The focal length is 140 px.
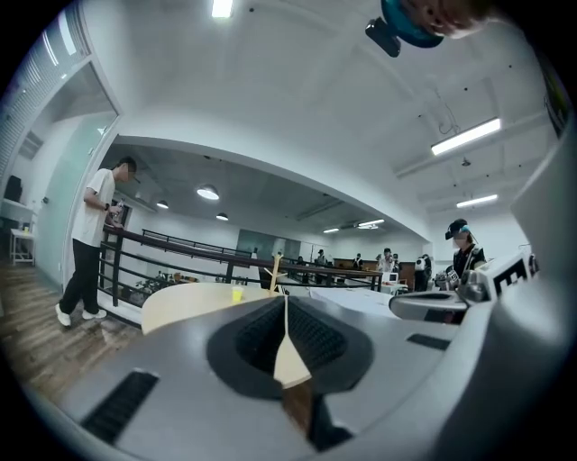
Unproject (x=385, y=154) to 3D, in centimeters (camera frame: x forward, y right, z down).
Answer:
(269.4, 243.2, -188.9)

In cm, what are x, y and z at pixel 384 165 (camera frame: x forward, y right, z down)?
(274.1, 238.1, -160.0)

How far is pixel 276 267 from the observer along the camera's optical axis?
74.4 centimetres

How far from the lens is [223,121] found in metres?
1.432

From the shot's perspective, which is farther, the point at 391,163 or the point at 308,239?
the point at 308,239

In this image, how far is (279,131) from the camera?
1.724 m

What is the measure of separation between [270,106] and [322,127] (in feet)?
3.165

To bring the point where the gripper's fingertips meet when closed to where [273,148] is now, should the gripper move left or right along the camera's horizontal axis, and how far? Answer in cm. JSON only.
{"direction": "left", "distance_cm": 19.1}

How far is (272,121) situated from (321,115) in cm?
111.3

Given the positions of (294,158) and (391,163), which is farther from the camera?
(391,163)

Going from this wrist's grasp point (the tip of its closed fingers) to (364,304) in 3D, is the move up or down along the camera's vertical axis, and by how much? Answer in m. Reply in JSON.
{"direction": "down", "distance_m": 0.590}

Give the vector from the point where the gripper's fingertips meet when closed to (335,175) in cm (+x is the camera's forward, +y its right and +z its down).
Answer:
(186.9, 74.9, -91.8)

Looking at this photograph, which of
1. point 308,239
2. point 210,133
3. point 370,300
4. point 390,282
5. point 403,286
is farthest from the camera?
point 308,239

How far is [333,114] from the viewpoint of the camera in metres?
2.060

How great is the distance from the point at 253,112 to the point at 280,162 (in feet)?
3.234

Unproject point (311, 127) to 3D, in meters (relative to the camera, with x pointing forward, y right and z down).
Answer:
(1.974, 0.408, -1.753)

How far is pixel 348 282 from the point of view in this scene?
3066 mm

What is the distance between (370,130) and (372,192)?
4.385ft

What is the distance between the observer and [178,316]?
1.421 feet

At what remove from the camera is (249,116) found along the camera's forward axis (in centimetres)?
158.3

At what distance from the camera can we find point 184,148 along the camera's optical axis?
1310 millimetres

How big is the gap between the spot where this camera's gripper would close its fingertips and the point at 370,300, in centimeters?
147.1

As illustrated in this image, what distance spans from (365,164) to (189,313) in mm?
3295

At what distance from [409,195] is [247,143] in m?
4.409

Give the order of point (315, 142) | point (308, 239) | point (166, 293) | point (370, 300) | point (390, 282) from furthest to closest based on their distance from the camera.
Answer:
point (308, 239)
point (390, 282)
point (315, 142)
point (370, 300)
point (166, 293)

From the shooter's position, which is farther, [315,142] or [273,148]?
[315,142]

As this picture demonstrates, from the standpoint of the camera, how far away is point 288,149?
5.643 feet
